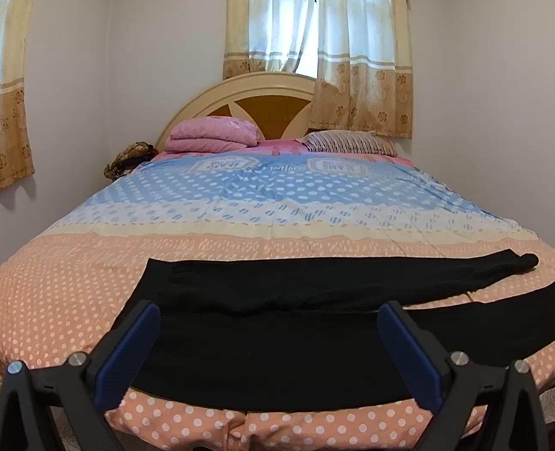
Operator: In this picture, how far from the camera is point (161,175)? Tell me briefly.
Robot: 108.4cm.
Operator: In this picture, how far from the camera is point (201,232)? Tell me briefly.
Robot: 60.5cm.
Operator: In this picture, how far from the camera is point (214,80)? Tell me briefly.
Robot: 177.9cm.
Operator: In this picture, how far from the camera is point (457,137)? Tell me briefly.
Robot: 182.9cm.
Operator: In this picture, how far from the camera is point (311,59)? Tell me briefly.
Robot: 169.0cm.
